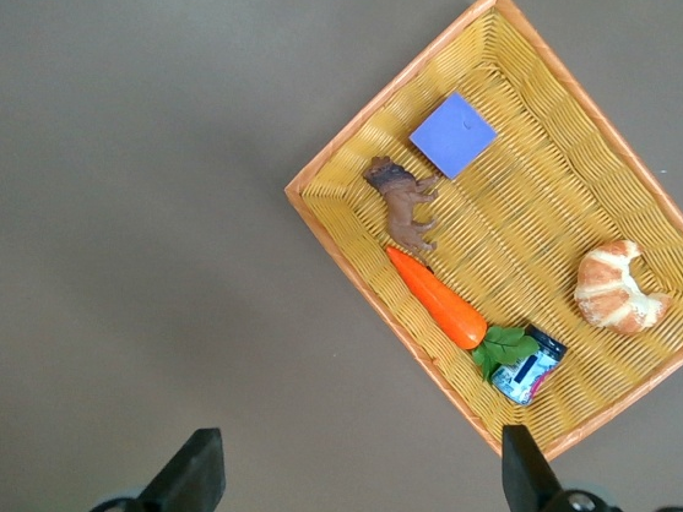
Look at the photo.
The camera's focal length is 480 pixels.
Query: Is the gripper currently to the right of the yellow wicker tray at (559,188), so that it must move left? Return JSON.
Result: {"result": false}
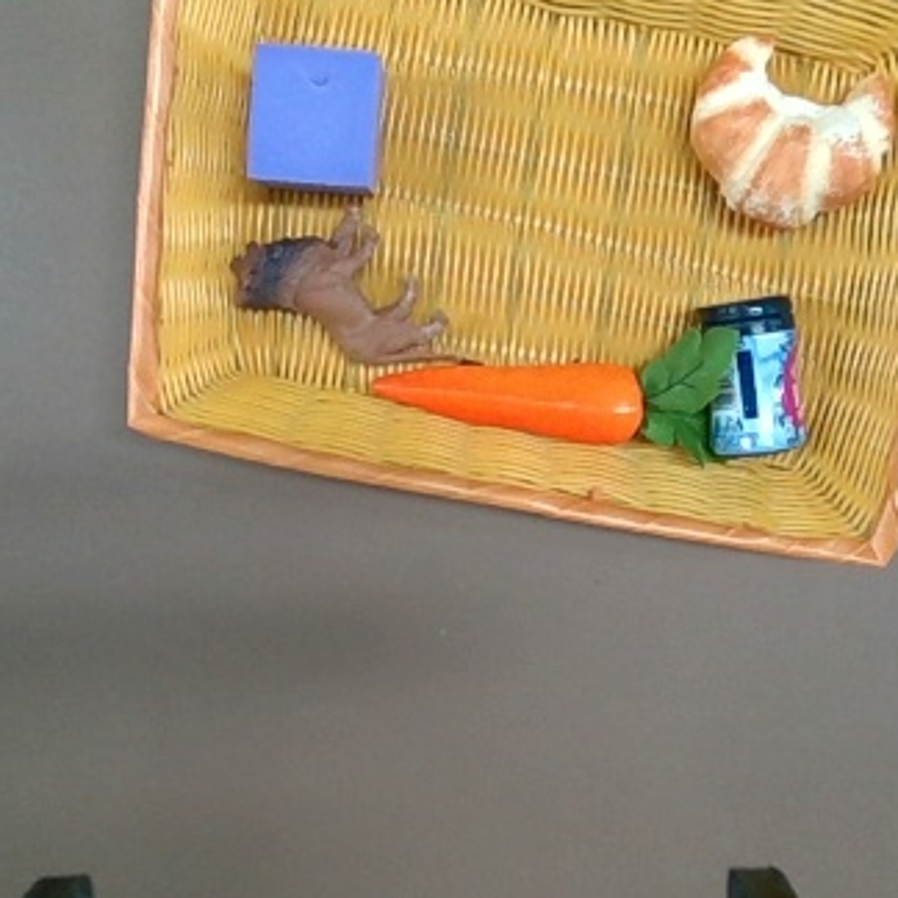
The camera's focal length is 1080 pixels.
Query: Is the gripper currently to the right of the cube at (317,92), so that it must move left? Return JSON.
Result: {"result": true}
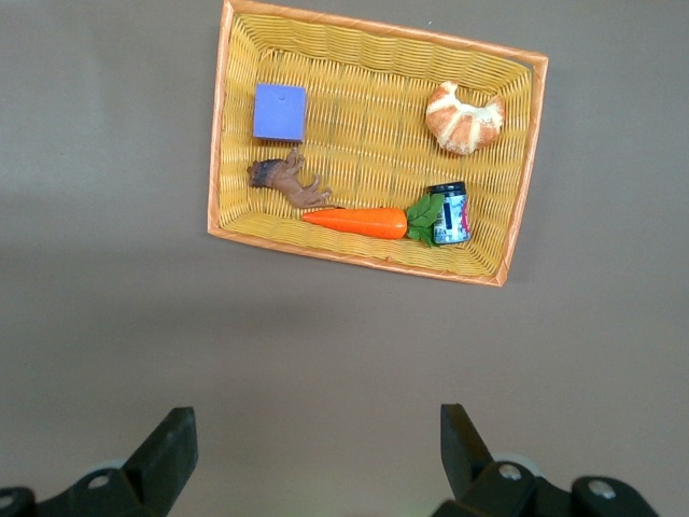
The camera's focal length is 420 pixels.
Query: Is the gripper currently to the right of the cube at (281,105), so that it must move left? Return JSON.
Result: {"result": true}
